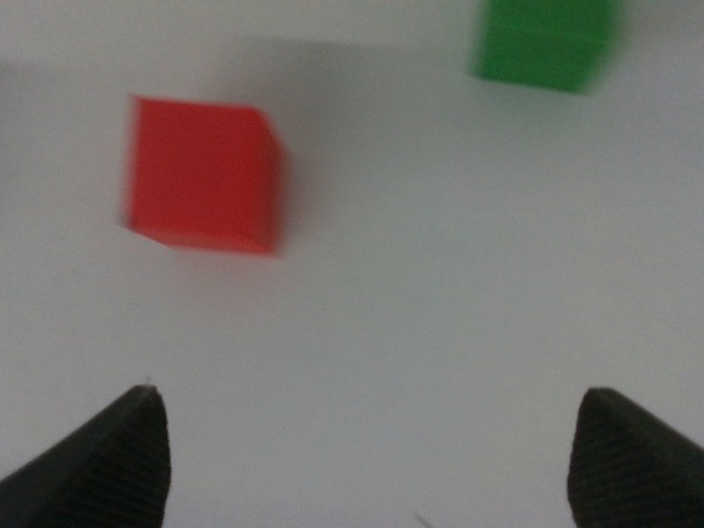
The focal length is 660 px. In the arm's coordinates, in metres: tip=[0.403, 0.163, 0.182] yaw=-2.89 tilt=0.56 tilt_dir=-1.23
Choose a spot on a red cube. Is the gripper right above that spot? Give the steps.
Red cube: at (203, 173)
Spot straight below the gripper: (366, 423)
Offset right in the picture ~ -0.059 m
Offset up in the picture ~ 0.089 m
Picture right, in the arm's axes = (cos(yaw), sin(yaw)) = (cos(-2.89), sin(-2.89)) = (-0.969, -0.249)
Picture up, in the arm's axes = (-sin(yaw), cos(yaw)) = (0.249, -0.969)
Move = offset right * picture right + offset up * picture up = -0.059 * (-0.969, -0.249) + 0.089 * (0.249, -0.969) = (0.079, -0.072) m
New position = tip + move = (0.403, 0.163) + (0.079, -0.072) = (0.482, 0.091) m
Distance to move = sqrt(0.079**2 + (-0.072)**2) = 0.107 m
Lined up (within 0.02 m)? 0.107 >= 0.02, so no
